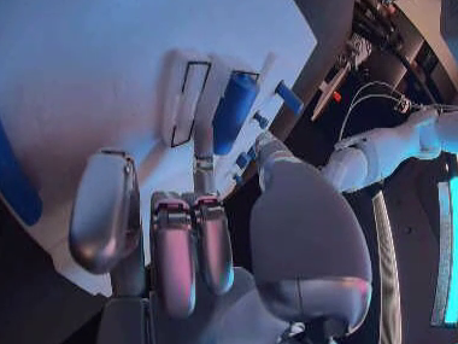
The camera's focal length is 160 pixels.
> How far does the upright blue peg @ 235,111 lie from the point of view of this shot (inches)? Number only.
4.7
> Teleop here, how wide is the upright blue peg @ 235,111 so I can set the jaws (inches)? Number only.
1.0
